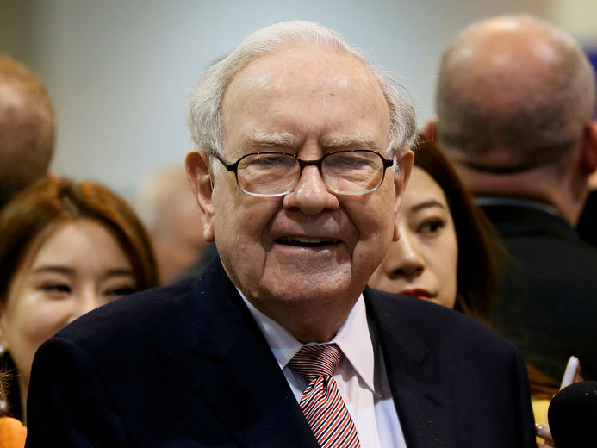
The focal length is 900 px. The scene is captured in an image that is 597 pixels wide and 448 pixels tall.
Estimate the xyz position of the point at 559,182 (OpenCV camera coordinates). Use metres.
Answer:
(0.95, -0.15, 3.30)

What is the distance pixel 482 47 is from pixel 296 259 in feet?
5.89

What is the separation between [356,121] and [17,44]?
17.0 ft

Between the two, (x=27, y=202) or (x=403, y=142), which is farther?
(x=27, y=202)

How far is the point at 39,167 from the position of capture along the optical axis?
2.98m

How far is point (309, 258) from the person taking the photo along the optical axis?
1.77m

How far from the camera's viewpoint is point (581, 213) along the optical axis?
13.0 ft

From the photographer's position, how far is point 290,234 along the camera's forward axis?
5.77ft

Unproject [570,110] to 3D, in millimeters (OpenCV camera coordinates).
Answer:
(976, -406, 3250)

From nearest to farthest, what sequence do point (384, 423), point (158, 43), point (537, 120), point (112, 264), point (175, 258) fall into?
1. point (384, 423)
2. point (112, 264)
3. point (537, 120)
4. point (175, 258)
5. point (158, 43)

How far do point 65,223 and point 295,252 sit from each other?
106 centimetres

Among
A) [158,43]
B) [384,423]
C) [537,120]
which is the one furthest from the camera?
[158,43]

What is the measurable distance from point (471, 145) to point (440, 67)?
34 cm

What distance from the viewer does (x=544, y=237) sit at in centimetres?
312

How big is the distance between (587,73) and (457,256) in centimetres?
107

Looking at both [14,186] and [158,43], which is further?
[158,43]

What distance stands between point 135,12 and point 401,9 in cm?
196

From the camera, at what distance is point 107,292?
256 centimetres

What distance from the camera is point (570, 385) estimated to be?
6.03ft

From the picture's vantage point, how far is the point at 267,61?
1.82 metres

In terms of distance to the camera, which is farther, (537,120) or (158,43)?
(158,43)

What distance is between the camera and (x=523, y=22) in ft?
11.0

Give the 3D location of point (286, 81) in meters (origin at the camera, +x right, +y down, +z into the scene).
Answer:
(-0.02, -0.28, 1.77)
